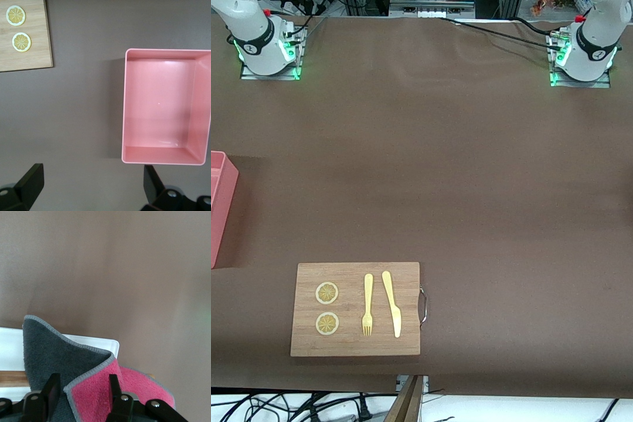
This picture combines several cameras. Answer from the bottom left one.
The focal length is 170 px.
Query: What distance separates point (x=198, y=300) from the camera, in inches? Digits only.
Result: 16.3
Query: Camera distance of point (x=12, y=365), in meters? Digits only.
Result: 0.238
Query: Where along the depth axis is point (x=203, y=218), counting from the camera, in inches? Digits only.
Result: 15.3
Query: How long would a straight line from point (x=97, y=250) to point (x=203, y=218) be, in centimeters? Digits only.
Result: 27.3
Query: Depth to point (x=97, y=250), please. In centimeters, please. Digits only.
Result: 28.4
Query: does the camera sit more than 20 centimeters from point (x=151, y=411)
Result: No.
